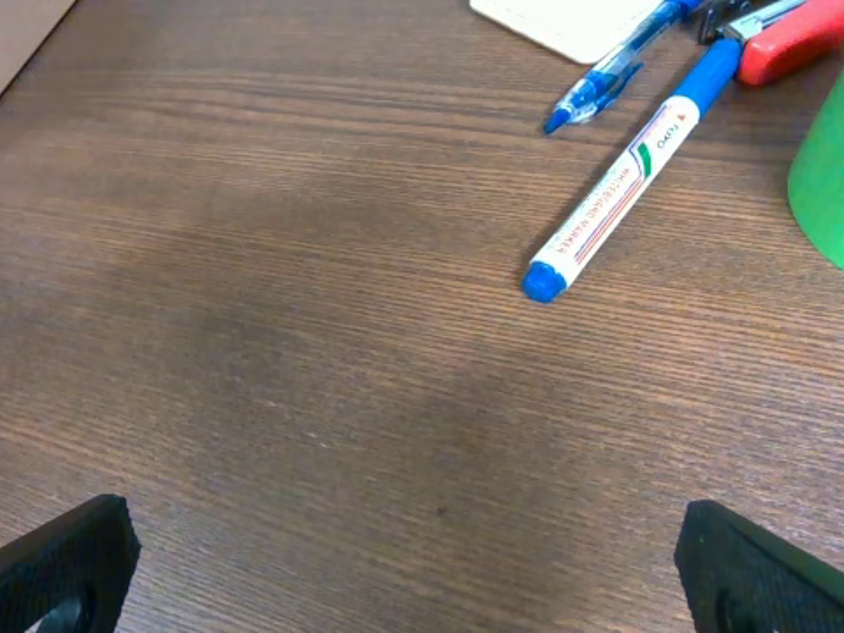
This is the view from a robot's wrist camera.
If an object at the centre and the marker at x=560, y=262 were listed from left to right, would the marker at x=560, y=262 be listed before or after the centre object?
After

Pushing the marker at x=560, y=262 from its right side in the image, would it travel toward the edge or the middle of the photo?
The middle

